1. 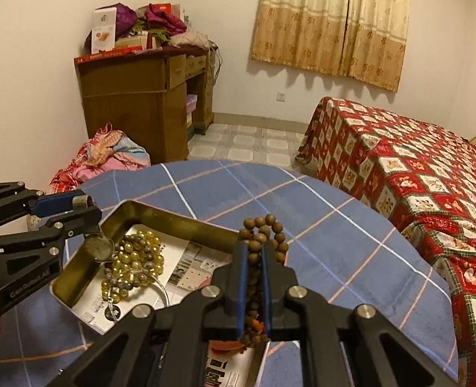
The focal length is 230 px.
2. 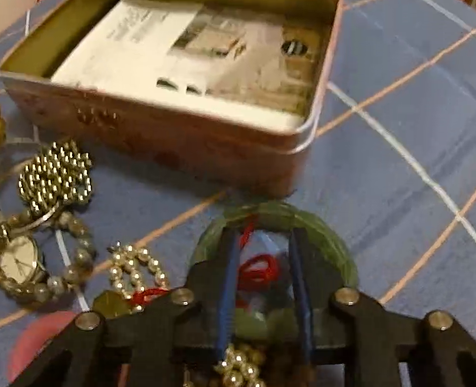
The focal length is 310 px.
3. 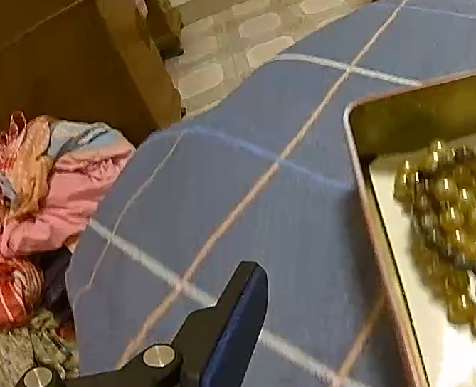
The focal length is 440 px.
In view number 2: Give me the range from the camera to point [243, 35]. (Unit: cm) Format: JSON {"answer_cm": 20.8}
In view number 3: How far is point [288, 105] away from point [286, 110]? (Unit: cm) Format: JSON {"answer_cm": 0.5}
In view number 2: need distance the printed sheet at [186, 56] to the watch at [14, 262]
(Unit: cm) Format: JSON {"answer_cm": 17.0}
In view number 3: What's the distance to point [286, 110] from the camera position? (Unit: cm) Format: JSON {"answer_cm": 28.2}
